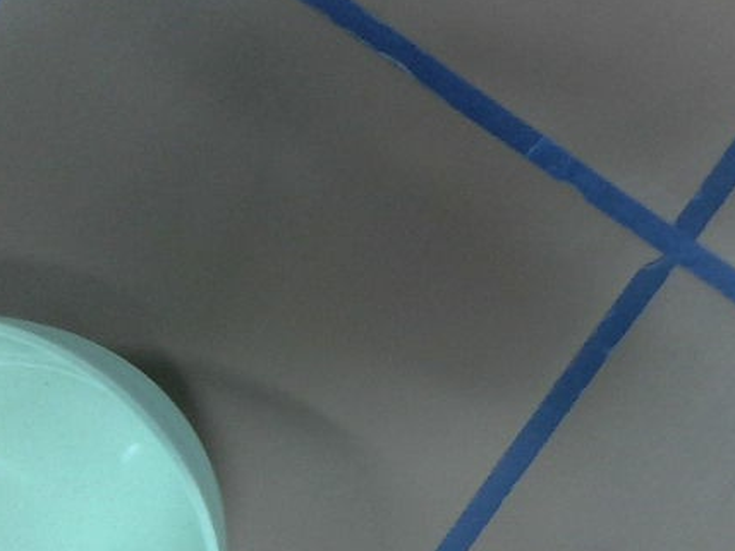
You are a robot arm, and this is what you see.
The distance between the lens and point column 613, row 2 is 10.1 in.
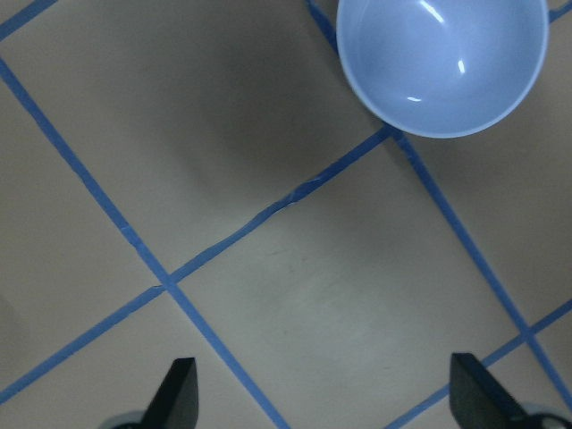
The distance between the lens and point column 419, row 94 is 13.8 in.
